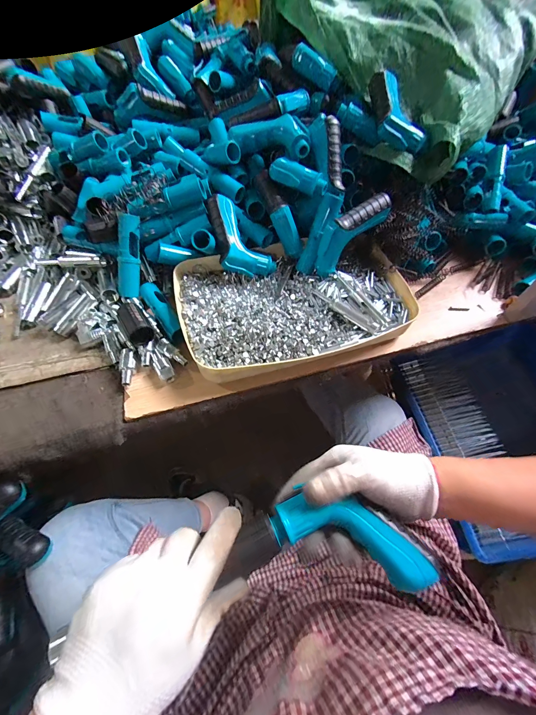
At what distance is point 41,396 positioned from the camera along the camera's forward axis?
40.0cm

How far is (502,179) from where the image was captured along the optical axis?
506 mm

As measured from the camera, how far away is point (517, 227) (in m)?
0.497

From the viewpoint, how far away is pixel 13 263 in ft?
1.699

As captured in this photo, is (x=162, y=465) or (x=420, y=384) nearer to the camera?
(x=420, y=384)

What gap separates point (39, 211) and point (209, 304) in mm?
374

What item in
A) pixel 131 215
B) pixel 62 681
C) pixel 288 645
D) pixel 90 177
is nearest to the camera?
pixel 62 681

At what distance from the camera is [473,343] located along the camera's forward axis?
0.732 metres

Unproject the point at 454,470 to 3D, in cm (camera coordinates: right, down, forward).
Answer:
(17.2, 10.3, 26.7)

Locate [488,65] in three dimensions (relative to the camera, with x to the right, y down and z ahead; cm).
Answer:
(39.1, -51.9, 50.0)

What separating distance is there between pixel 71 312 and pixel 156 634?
0.410 meters

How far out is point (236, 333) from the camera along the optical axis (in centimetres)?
38.9

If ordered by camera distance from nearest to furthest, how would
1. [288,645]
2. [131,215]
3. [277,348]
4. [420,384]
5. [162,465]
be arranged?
[288,645] → [277,348] → [131,215] → [420,384] → [162,465]

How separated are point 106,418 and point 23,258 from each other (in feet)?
1.155

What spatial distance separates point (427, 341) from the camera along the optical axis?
0.448 m

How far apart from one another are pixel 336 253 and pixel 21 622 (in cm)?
72.2

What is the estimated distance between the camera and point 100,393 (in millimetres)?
402

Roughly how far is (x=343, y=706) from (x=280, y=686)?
0.064 metres

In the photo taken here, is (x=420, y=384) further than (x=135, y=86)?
Yes

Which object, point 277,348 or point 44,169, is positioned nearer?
point 277,348

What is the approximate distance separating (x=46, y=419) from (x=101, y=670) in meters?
0.295

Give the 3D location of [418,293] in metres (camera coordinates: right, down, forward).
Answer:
(0.261, -0.111, 0.500)

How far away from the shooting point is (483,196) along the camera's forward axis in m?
0.507
